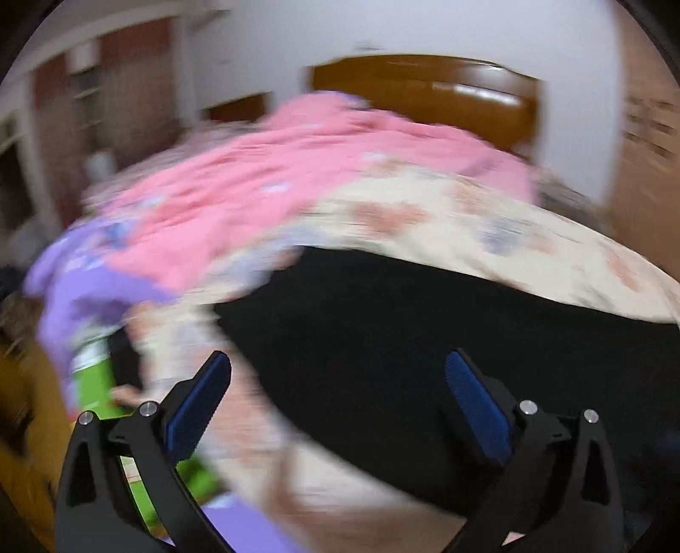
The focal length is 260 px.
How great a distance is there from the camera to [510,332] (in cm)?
20.1

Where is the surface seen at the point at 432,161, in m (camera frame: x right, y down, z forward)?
(0.324, -0.408, 0.797)

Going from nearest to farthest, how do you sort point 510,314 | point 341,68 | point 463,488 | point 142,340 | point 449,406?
1. point 463,488
2. point 449,406
3. point 510,314
4. point 142,340
5. point 341,68

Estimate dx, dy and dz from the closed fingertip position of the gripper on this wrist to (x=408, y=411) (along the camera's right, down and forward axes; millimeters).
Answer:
(50, 59, 38)

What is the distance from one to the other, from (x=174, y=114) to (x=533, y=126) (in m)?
4.30

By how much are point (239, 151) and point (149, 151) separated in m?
3.24

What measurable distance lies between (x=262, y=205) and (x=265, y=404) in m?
0.44

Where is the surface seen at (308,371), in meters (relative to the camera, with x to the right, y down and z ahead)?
(-0.024, 0.072, 0.199)

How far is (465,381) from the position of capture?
89 mm

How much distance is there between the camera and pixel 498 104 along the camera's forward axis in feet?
3.50

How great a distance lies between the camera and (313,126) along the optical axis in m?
1.03

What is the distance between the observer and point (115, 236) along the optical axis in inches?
16.78

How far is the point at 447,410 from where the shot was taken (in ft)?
0.54

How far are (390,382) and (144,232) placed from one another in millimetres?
597

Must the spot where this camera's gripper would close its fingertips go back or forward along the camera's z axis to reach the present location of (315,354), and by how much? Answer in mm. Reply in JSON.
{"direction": "forward", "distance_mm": 79}

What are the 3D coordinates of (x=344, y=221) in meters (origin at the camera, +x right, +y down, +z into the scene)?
(0.009, -0.084, 0.369)

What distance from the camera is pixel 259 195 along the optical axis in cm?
57.0

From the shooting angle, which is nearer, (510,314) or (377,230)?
(510,314)

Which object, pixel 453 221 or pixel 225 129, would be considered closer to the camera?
pixel 453 221

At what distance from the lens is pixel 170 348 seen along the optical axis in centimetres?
22.5

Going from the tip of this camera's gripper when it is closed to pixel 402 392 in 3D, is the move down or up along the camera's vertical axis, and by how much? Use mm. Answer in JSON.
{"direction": "down", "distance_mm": 49}

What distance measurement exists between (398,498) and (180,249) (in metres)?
0.48

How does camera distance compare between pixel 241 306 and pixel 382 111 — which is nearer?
pixel 241 306

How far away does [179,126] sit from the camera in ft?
9.63

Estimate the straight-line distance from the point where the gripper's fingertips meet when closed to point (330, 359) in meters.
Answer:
0.08

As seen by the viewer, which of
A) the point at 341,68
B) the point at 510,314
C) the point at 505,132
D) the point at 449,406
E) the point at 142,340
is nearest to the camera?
the point at 449,406

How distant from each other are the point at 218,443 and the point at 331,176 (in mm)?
619
